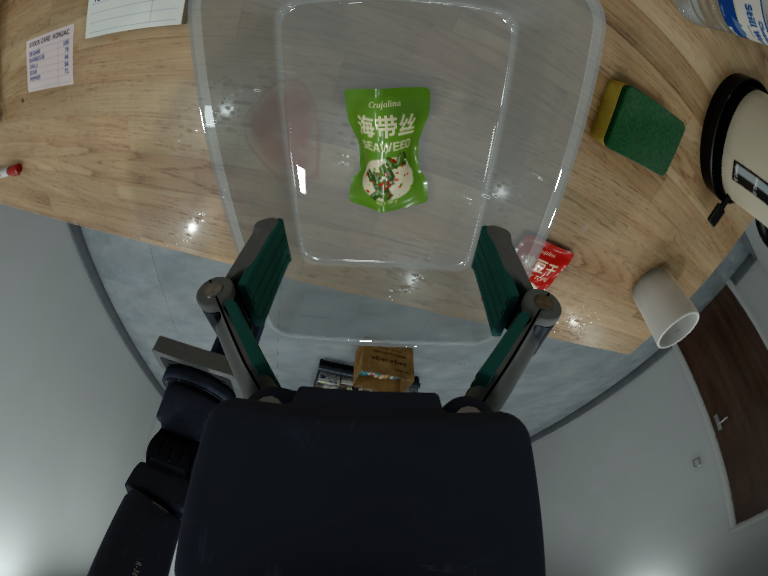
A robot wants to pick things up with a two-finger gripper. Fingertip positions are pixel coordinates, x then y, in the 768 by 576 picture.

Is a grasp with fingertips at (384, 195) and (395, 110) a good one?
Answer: No

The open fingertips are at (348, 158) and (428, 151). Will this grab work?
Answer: Yes

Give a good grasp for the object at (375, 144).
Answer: [[346, 148], [434, 153]]

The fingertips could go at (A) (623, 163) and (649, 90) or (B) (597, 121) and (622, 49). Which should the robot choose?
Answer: A

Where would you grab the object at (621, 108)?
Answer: [[619, 162], [648, 88]]

